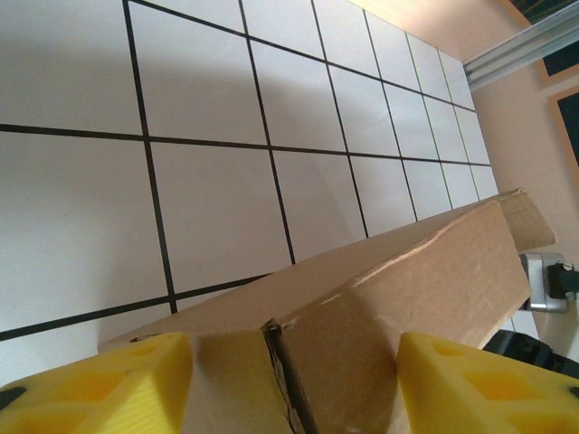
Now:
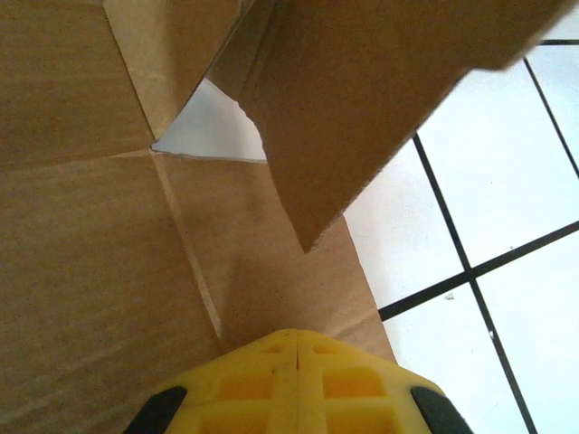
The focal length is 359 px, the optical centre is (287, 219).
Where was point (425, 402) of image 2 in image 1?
on the gripper
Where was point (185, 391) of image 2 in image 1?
on the gripper
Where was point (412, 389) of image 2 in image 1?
on the gripper
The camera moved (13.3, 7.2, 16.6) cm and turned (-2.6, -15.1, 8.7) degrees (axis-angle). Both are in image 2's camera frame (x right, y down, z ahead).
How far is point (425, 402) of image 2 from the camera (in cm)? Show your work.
In image 1: it moves with the camera, so can't triangulate
Depth: about 5.9 cm
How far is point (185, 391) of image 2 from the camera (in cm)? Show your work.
In image 1: it moves with the camera, so can't triangulate
Depth: about 6.3 cm
